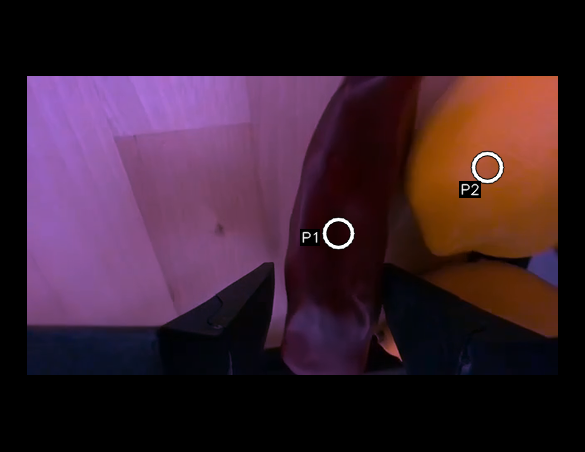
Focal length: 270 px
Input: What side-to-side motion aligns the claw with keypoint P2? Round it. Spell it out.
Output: Right by four centimetres.
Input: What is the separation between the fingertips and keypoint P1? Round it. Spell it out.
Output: Three centimetres.
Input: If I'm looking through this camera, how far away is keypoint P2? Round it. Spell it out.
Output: Seven centimetres.
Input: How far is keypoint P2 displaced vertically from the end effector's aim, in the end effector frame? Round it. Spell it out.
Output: Up by five centimetres.
